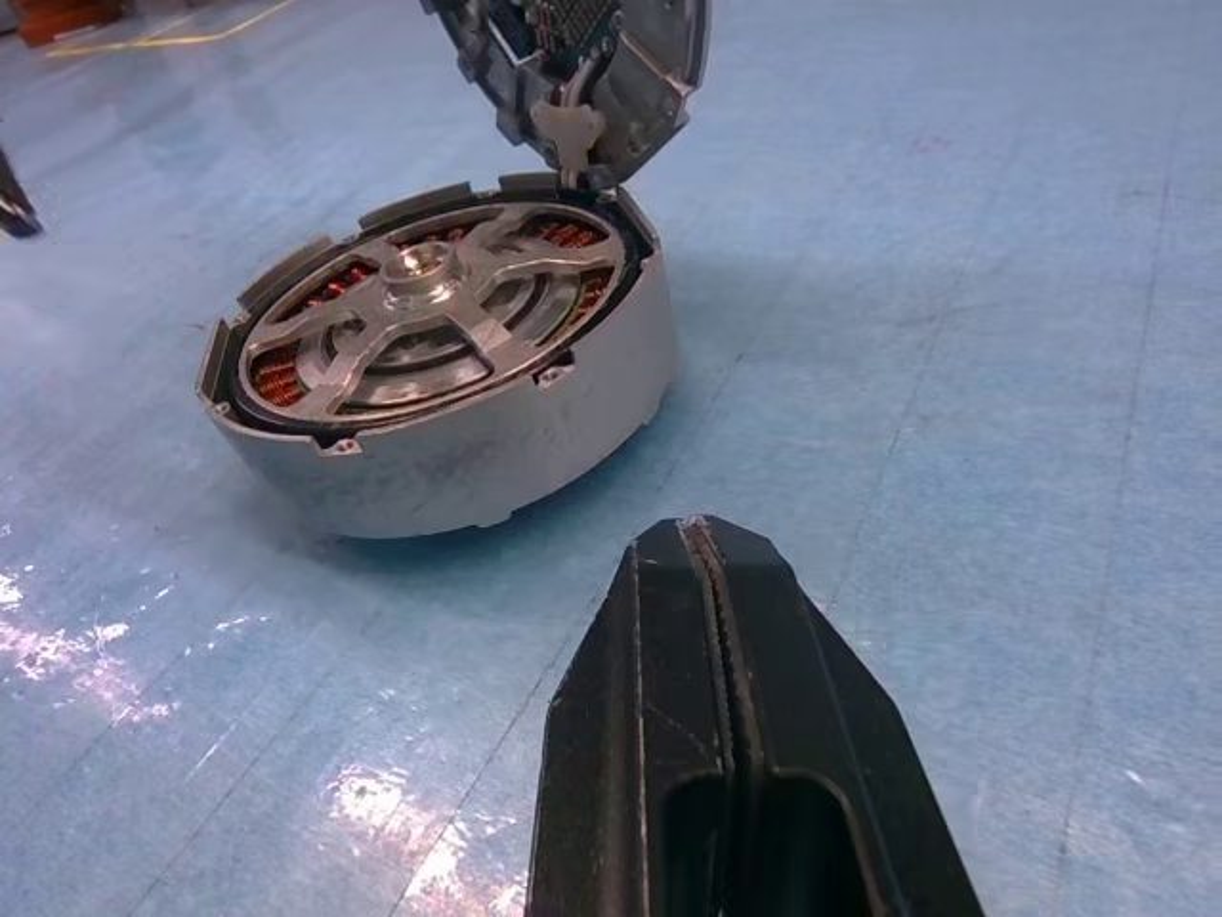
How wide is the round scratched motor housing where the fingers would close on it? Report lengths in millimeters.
Maybe 89mm.
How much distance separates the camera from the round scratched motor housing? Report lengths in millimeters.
The round scratched motor housing sits about 147mm away.
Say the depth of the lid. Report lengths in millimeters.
Around 164mm.
